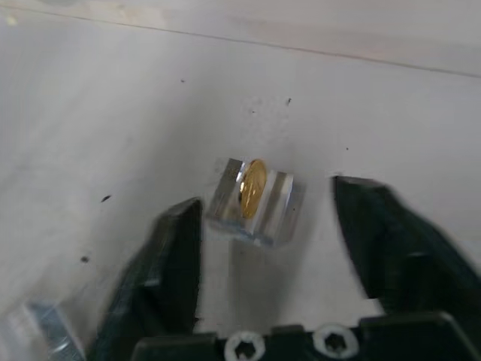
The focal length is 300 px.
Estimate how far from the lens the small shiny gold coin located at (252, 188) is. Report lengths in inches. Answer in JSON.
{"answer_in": 4.7}
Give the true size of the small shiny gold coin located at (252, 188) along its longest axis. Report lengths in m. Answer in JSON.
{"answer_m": 0.025}
